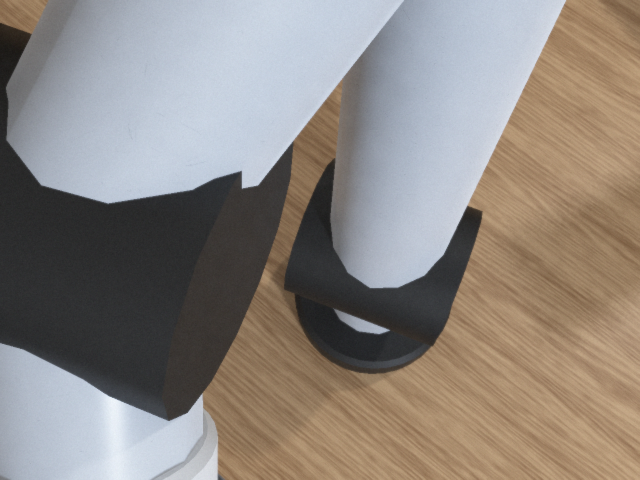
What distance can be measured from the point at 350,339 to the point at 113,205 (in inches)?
14.68

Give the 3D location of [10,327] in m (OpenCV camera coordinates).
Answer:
(-0.075, 0.021, 0.188)

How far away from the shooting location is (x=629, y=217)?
597 millimetres

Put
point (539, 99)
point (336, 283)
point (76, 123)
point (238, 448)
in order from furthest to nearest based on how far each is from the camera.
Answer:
1. point (539, 99)
2. point (238, 448)
3. point (336, 283)
4. point (76, 123)

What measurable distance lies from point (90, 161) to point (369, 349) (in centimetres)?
38.2

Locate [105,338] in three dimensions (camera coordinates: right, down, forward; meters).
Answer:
(-0.050, 0.023, 0.180)

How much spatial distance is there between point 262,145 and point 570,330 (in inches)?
17.69

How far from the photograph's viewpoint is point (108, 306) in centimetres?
17.6

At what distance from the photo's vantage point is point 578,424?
1.803 ft

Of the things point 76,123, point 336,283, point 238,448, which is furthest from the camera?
point 238,448

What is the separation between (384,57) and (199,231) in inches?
3.90

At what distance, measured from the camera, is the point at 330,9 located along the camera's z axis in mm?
151

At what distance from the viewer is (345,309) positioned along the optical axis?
0.45 meters

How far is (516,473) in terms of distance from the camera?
1.771 feet

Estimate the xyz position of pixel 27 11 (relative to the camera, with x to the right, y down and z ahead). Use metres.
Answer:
(-0.248, -0.194, 0.656)

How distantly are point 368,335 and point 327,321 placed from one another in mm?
30

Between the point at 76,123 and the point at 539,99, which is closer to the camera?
the point at 76,123

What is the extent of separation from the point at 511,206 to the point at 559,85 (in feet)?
0.38

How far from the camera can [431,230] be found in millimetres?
353

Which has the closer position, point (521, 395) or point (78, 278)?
point (78, 278)

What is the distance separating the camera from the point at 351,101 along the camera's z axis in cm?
28.5

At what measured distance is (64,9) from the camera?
0.17 metres
